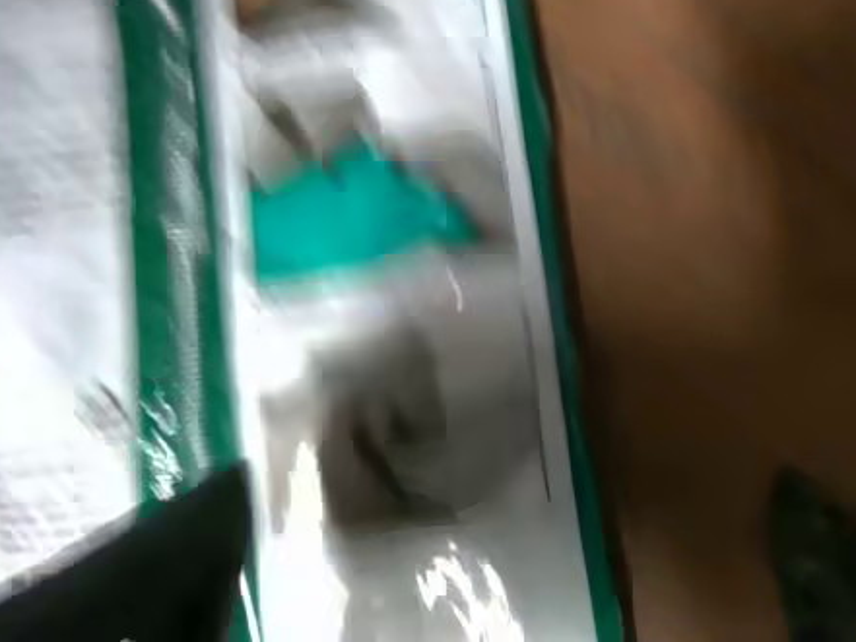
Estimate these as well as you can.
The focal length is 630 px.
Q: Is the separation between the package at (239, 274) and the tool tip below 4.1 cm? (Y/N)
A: N
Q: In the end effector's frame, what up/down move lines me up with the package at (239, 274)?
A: 2.1 cm up
